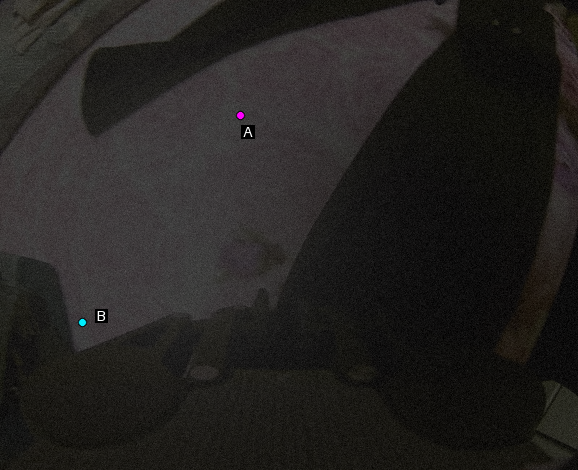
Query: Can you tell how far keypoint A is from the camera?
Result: 27.0 centimetres.
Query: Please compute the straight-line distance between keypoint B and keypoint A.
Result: 29.7 centimetres.
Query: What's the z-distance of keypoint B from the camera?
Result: 23.8 centimetres.
